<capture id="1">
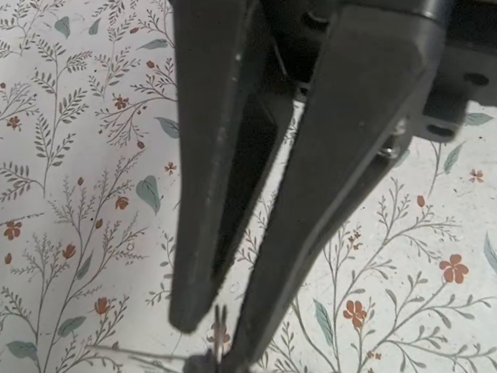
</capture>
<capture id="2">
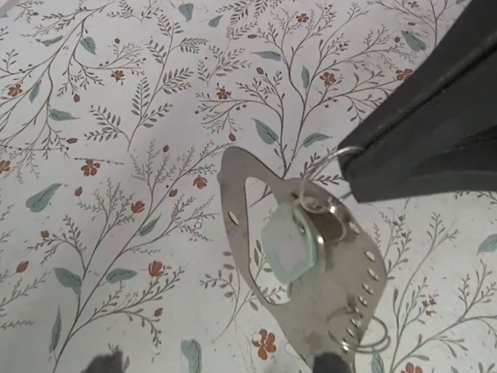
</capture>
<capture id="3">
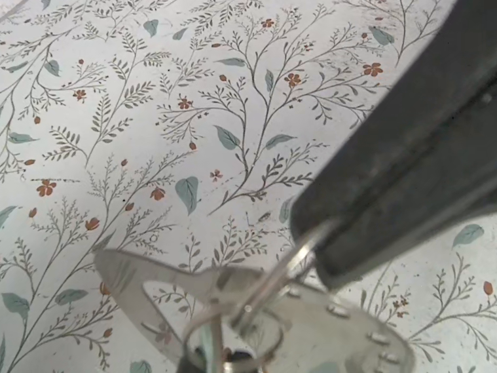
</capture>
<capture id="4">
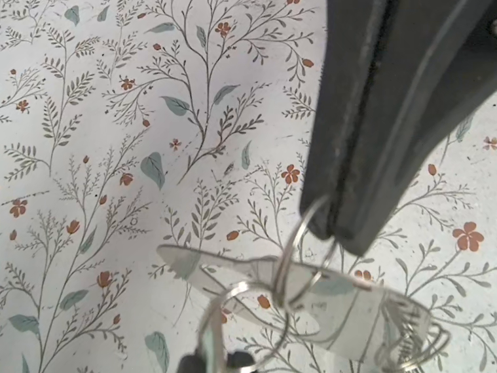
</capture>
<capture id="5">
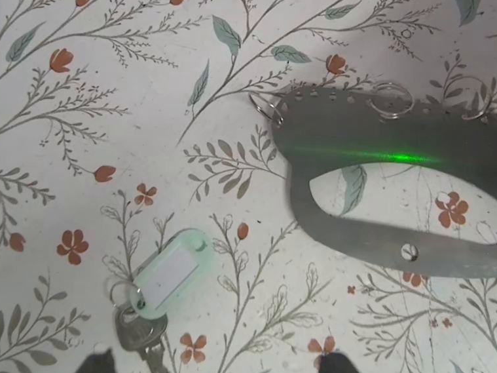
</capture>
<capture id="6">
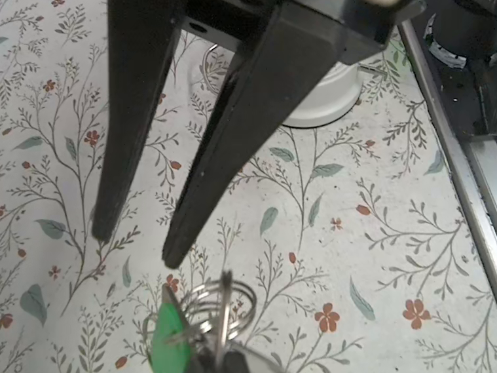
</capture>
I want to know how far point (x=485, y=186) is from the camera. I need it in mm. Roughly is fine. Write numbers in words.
Three hundred eighty-two millimetres
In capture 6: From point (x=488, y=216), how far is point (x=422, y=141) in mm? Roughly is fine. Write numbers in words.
Seventy-five millimetres
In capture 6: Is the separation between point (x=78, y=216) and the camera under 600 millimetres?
Yep
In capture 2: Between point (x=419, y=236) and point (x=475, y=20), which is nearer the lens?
Point (x=475, y=20)
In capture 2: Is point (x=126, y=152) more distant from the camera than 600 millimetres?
Nope
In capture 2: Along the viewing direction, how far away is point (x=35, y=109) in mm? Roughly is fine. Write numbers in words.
Four hundred seventeen millimetres
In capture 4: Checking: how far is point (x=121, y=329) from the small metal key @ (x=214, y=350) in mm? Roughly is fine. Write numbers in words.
Two hundred fifty-two millimetres
